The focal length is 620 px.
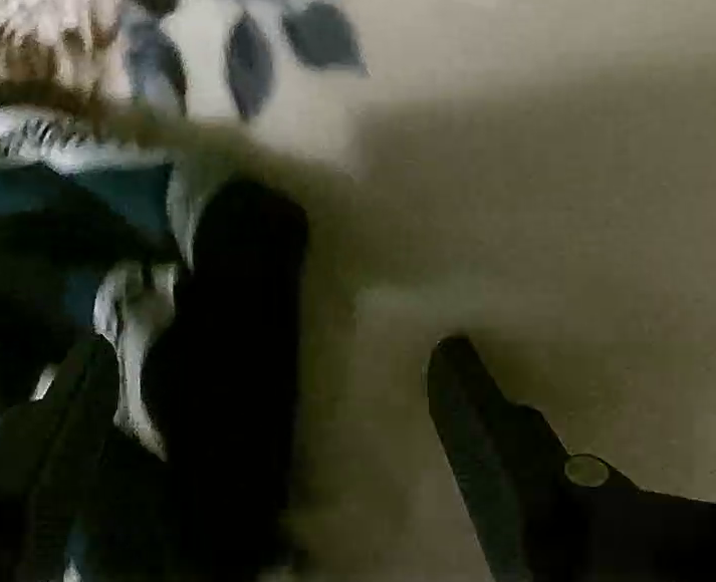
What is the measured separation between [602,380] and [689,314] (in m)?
0.021

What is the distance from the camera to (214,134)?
134 mm

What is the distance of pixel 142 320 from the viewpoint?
122 millimetres

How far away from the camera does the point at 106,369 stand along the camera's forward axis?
0.351ft

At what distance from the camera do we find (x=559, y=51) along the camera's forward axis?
0.296 ft

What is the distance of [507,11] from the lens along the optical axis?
9.1 centimetres

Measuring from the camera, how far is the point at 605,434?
11.3 cm

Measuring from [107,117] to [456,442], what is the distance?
0.121 metres

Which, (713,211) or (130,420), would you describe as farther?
(130,420)

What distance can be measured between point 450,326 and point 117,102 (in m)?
0.102

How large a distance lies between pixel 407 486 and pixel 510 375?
0.043 meters

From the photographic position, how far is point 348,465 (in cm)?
15.1

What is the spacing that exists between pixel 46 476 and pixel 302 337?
0.075 meters

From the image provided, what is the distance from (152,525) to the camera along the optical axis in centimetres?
13.1

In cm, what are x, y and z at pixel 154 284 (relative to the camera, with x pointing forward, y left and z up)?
(12.7, 4.3, 0.1)

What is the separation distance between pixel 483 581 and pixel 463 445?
0.068 meters

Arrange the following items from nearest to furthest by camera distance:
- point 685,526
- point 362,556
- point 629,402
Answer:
point 685,526 → point 629,402 → point 362,556

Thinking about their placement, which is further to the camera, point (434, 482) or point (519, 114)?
point (434, 482)

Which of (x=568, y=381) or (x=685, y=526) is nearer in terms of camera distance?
(x=685, y=526)

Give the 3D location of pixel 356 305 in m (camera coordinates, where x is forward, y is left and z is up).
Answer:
(0.132, 0.000, -0.003)

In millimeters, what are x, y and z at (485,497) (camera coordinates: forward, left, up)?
(88, -20, -31)

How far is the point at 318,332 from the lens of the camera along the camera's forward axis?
0.140 m

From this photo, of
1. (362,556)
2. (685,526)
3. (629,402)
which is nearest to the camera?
(685,526)
